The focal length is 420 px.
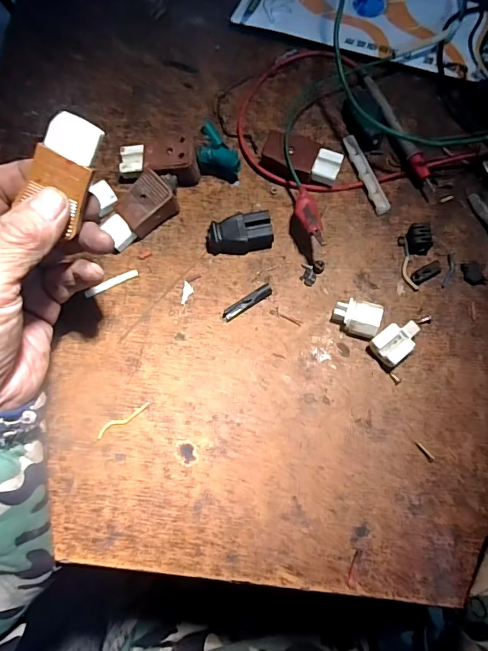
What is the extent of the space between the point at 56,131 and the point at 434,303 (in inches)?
9.98

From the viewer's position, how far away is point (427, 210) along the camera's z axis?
32.0cm

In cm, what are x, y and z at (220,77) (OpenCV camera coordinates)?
(-2.0, -20.7, 36.9)

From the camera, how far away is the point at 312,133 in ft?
1.141

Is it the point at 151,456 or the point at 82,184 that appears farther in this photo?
the point at 151,456

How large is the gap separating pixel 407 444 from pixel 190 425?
0.470 ft

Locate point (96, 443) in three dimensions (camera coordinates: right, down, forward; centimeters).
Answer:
(-10.0, 8.1, 28.4)

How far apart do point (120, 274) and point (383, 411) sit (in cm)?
21.2

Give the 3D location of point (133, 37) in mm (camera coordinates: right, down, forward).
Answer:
(-97, -249, 385)

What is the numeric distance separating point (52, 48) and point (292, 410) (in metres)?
0.372

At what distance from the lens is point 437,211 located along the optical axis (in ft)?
1.047

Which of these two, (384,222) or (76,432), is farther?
(384,222)

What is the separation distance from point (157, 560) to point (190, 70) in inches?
14.94

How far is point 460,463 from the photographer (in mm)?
265

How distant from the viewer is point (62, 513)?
0.270 metres

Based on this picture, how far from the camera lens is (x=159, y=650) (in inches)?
18.35

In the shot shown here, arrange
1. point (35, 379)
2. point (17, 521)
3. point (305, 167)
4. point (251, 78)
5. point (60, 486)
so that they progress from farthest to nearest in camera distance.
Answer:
point (251, 78), point (305, 167), point (60, 486), point (35, 379), point (17, 521)

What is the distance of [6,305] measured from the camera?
0.198 metres

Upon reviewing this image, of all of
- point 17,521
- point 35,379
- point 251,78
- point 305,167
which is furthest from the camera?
point 251,78

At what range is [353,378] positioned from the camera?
0.287m

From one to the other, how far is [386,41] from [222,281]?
9.57 inches

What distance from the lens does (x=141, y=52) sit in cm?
38.0

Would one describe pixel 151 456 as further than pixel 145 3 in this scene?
No
